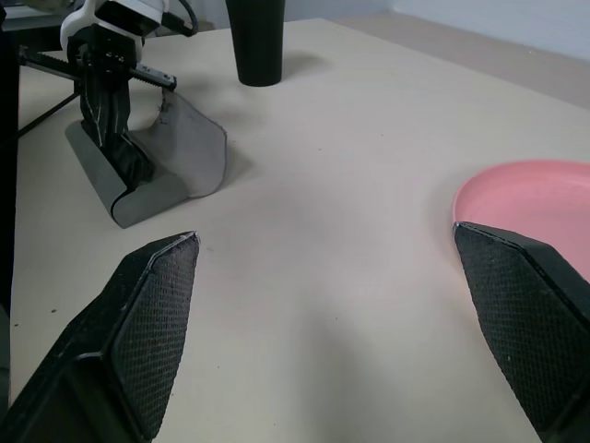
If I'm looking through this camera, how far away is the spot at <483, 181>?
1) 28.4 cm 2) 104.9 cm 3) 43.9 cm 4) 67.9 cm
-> 1
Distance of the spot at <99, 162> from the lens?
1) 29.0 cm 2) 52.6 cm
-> 1
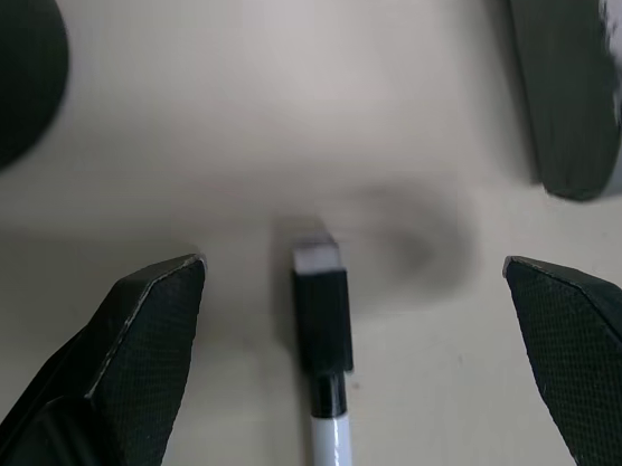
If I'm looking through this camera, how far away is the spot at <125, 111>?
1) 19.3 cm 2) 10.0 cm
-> 2
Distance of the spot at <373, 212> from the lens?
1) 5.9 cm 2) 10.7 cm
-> 2
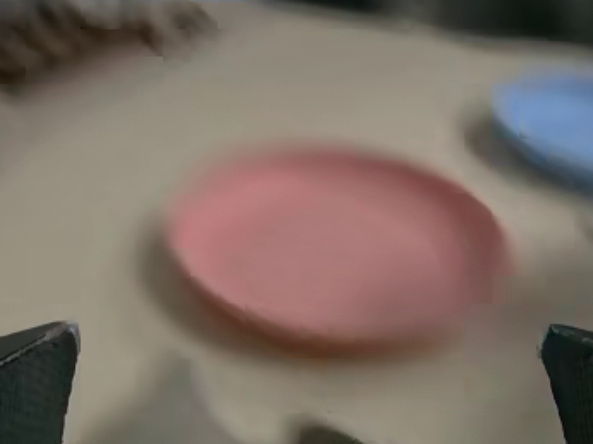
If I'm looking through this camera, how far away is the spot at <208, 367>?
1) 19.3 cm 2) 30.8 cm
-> 2
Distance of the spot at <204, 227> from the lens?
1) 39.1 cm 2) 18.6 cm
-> 1
